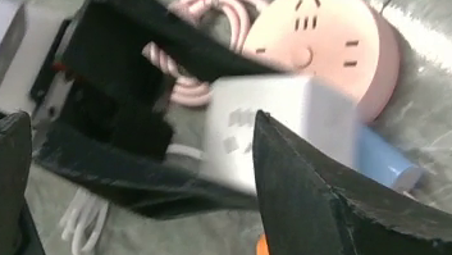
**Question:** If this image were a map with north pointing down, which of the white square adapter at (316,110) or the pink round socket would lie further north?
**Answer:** the white square adapter

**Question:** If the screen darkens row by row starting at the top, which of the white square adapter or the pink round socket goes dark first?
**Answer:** the pink round socket

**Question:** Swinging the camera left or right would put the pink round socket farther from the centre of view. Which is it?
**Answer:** left

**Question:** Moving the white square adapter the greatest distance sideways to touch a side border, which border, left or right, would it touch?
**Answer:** left

